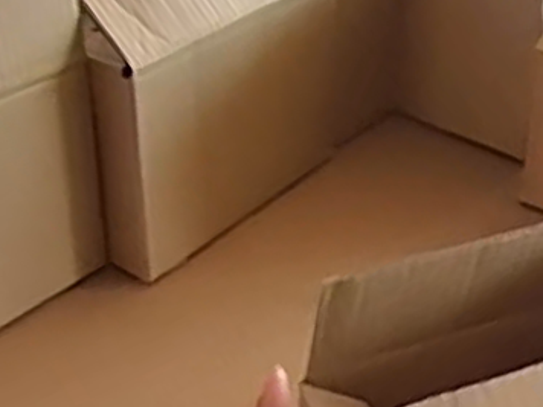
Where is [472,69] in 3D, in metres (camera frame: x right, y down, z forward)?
(0.174, -0.117, 0.872)

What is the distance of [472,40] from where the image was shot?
850 mm

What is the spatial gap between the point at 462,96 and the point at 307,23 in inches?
8.23

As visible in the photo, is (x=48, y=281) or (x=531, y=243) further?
(x=48, y=281)

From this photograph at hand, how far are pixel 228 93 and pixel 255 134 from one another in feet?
0.181

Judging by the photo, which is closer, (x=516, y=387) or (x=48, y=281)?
(x=516, y=387)

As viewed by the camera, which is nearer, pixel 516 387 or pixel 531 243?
pixel 516 387

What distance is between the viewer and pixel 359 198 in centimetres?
82.4

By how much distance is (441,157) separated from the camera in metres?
0.909

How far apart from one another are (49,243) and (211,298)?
0.408 feet

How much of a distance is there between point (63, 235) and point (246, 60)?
0.179 meters

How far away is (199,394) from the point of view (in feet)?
2.203

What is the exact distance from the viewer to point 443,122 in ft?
3.001

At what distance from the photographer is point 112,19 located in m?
0.628

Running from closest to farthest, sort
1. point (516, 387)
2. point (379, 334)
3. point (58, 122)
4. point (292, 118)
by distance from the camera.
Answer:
point (516, 387), point (379, 334), point (58, 122), point (292, 118)

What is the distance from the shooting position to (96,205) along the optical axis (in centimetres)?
67.8

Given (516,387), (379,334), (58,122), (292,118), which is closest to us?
(516,387)

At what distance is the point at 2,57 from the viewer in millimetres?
567

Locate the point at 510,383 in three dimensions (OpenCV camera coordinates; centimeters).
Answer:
(7.9, 6.0, 33.4)

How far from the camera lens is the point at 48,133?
24.38 inches

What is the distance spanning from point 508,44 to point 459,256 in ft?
1.632

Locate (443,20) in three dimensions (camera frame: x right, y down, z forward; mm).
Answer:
(143, -153, 839)

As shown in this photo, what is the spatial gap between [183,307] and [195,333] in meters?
0.021
